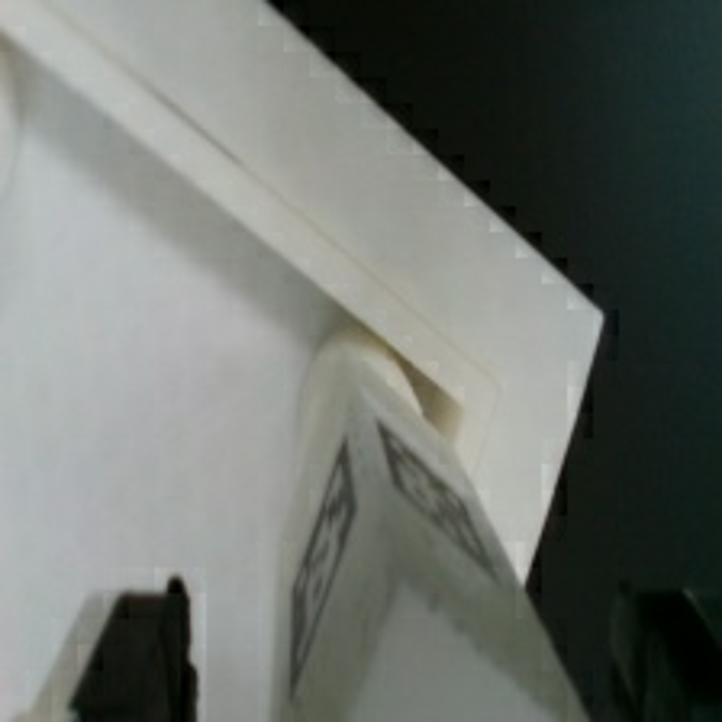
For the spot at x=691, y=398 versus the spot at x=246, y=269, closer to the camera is the spot at x=246, y=269.
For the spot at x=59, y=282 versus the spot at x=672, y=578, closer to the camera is the spot at x=59, y=282.
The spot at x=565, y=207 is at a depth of fifteen centimetres.
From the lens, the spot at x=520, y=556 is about thirteen centimetres away.
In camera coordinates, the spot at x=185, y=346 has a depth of fourteen centimetres.
